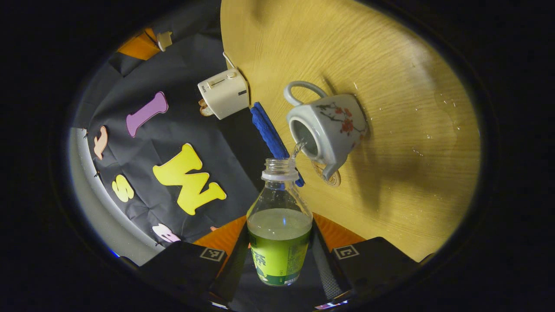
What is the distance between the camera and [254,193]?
653 mm

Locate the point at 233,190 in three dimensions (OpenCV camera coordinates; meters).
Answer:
(-0.212, 0.173, 0.629)

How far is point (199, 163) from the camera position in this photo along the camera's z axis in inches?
22.43

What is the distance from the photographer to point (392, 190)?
11.8cm

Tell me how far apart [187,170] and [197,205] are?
8.58 inches

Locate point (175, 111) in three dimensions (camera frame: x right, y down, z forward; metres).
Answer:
(-0.487, -0.256, 0.492)

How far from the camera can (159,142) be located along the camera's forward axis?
0.498 m

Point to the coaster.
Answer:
[333,178]

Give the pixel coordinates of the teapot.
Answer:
(327,125)

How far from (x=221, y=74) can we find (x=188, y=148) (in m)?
0.399

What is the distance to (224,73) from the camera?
1.091ft

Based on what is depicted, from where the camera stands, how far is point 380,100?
0.083 meters

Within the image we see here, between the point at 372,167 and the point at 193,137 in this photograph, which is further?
the point at 193,137

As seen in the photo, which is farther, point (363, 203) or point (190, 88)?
point (190, 88)

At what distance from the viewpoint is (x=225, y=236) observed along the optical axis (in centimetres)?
8.9

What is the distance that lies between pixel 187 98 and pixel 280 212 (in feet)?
2.302

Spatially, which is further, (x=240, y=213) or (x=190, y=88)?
(x=240, y=213)

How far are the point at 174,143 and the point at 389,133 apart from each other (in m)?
0.729

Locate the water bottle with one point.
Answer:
(279, 236)

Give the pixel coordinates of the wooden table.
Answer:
(390, 65)

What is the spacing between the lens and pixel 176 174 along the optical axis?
0.551 meters
